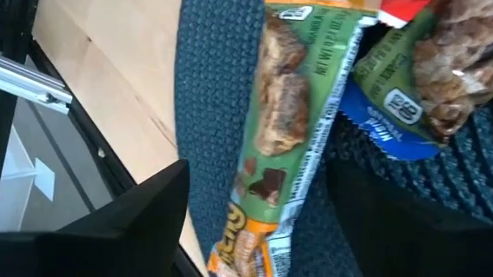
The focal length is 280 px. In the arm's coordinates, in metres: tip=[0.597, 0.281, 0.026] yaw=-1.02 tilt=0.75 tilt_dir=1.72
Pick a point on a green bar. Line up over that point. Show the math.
Green bar: at (294, 113)
Going straight down, the gripper lands at: (261, 168)
Error right in the image ≈ 0.015 m
Error up in the image ≈ 0.022 m
Image right, in the arm's axes = (cos(yaw), sin(yaw)) = (cos(-1.02), sin(-1.02)) = (0.523, -0.852)
Image up, in the arm's axes = (-sin(yaw), cos(yaw)) = (0.852, 0.523)
Move = error right × image right + error up × image up = 0.015 × (0.523, -0.852) + 0.022 × (0.852, 0.523) = (0.027, -0.001) m
New position = tip + move = (0.597, 0.281) + (0.027, -0.001) = (0.624, 0.280) m
Length of the move = √(0.027² + (-0.001)²) = 0.027 m
Lined up already (within 0.02 m)? 0.027 ≥ 0.02, so no
